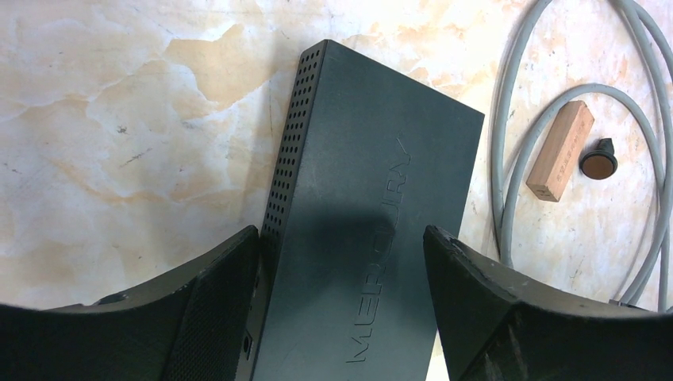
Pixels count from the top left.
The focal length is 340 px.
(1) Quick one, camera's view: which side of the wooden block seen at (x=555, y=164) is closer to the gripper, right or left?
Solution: Left.
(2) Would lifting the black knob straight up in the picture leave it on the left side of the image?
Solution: No.
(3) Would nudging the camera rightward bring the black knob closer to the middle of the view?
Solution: Yes.
